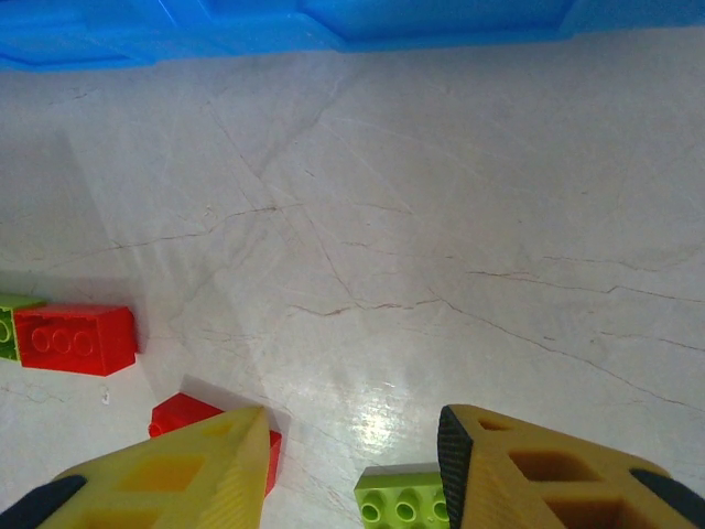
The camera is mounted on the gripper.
In this shot, the vertical image direction of the lime-green lego at pixel (402, 500) with respect to the red lego at pixel (77, 338) is down.
compared to the red lego at pixel (77, 338), the lime-green lego at pixel (402, 500) is more to the right in this shot.
